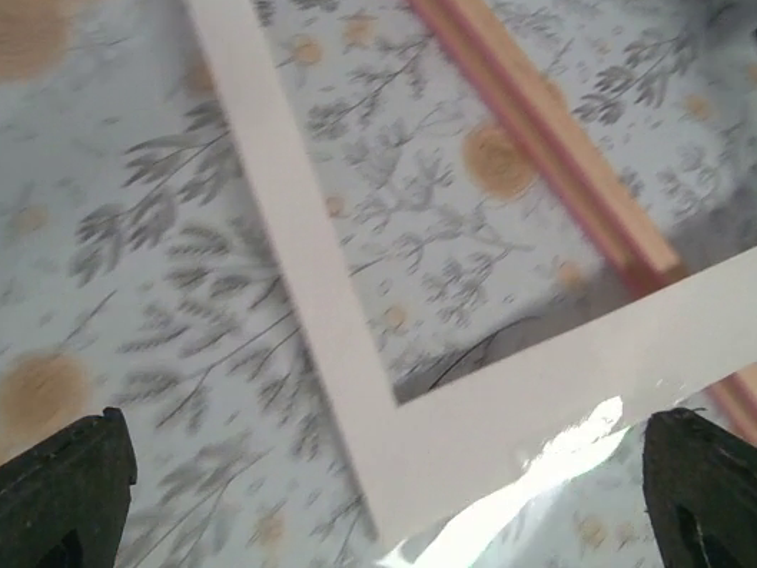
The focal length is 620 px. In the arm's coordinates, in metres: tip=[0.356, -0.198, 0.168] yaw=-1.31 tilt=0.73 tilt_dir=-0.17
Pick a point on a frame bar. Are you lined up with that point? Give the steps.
Frame bar: at (315, 261)
Spot straight below the gripper: (243, 396)
Offset right in the image: about 0.026 m
Offset up in the image: about 0.053 m
Image right, in the arm's axes = (cos(yaw), sin(yaw)) = (cos(-1.31), sin(-1.31)) = (0.258, -0.966)
Image up, in the arm's axes = (-sin(yaw), cos(yaw)) = (0.966, 0.258)
Move = offset right * image right + offset up * image up = 0.026 * (0.258, -0.966) + 0.053 * (0.966, 0.258) = (0.058, -0.011) m
Goal = tip + move = (0.356, -0.198) + (0.058, -0.011) = (0.414, -0.209) m
Length of the move = sqrt(0.058^2 + (-0.011)^2) = 0.059 m
Lined up (within 0.02 m)? 0.059 >= 0.02, so no
